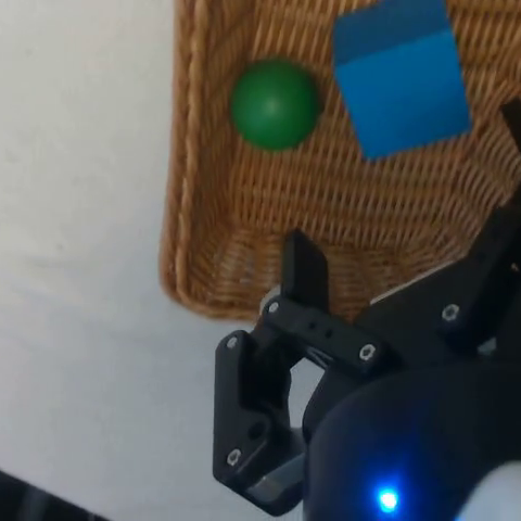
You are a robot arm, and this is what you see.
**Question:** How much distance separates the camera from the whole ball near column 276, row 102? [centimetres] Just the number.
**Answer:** 30.4

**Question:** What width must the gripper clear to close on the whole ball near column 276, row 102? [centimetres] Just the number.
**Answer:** 4.2

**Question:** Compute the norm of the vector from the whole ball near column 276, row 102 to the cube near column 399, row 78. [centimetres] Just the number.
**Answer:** 6.1

